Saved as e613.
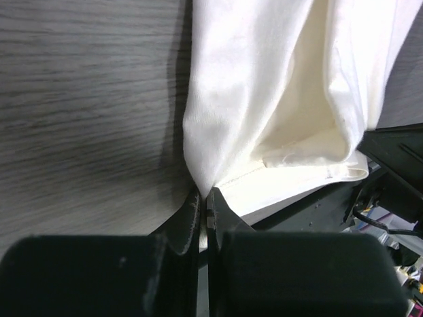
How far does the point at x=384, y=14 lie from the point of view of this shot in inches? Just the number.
7.2
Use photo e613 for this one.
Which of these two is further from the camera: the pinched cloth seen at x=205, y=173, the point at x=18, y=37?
pinched cloth seen at x=205, y=173
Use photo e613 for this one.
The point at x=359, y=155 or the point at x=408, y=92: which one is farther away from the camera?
point at x=408, y=92
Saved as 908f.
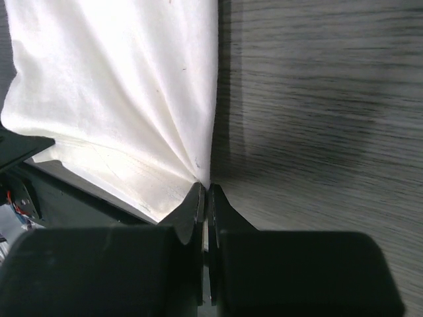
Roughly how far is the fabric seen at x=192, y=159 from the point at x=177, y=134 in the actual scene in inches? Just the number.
0.7
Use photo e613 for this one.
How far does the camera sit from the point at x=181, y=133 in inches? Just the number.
5.2
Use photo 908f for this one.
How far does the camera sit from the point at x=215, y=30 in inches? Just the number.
4.6
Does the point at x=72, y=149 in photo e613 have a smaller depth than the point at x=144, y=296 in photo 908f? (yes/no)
no
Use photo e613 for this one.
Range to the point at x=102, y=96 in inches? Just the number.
4.0
